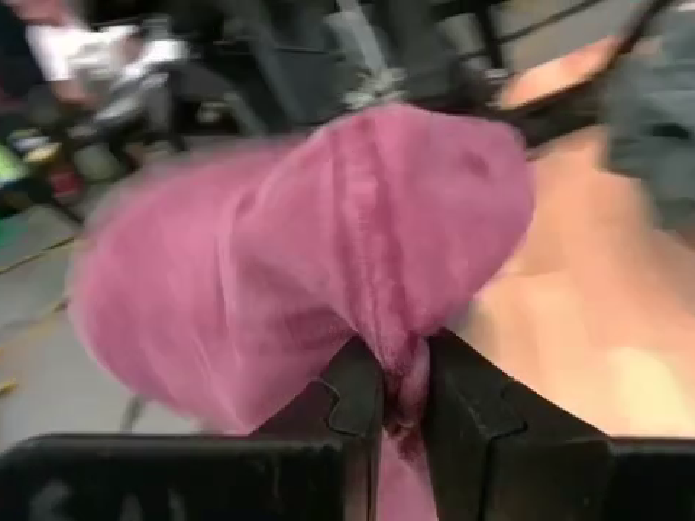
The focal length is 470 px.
depth to the spot at (382, 387) (mm): 79
depth to the spot at (325, 421) (mm): 62
depth to the spot at (275, 126) (mm): 270
